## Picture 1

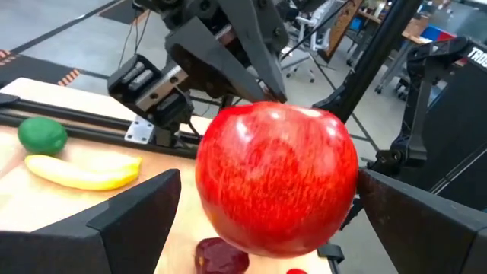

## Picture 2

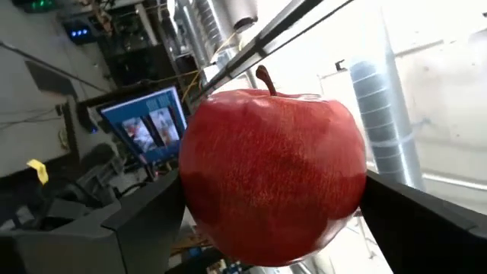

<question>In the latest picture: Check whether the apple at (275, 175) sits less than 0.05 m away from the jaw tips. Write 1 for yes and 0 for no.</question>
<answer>1</answer>
